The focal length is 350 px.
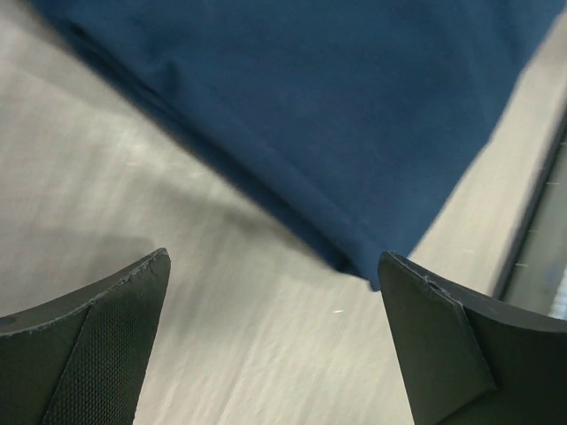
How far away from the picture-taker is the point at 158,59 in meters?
0.139

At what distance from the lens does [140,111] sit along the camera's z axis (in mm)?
148

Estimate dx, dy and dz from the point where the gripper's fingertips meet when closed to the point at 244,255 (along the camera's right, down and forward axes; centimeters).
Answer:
(-1.8, 0.4, 3.7)

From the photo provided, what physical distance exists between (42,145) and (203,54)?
7.4cm

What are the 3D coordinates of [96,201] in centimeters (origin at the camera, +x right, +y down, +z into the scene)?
(-7.9, -0.5, 14.5)

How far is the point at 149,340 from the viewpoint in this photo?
0.416ft

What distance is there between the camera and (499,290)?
0.345 m

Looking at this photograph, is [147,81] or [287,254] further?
[287,254]

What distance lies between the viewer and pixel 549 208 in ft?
1.224

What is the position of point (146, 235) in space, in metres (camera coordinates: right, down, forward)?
(-0.063, 0.009, 0.158)

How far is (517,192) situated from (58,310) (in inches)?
14.88

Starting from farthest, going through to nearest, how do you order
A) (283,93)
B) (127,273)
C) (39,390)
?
(283,93) → (127,273) → (39,390)

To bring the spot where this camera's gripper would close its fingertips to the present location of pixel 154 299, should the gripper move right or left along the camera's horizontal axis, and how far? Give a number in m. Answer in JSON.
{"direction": "left", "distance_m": 0.047}

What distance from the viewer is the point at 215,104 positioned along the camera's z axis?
0.150 metres

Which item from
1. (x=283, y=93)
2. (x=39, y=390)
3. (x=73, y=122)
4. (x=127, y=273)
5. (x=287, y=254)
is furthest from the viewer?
(x=287, y=254)

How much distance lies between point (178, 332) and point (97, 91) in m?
0.116

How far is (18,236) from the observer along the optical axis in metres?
0.133

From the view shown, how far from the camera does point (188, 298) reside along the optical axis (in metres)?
0.174

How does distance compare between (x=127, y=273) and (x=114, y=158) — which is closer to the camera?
(x=127, y=273)

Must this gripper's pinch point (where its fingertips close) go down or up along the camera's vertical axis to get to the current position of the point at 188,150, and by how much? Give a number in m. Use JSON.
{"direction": "up", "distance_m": 0.048}

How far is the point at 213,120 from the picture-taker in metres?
0.150

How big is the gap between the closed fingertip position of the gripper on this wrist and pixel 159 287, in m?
0.049

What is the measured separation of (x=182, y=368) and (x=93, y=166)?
0.108 m

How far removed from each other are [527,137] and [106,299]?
37.6 centimetres

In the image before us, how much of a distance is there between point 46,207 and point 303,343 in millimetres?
158

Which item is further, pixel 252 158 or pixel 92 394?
pixel 252 158

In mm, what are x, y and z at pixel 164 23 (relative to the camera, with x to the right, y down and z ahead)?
(-48, -77, 139)
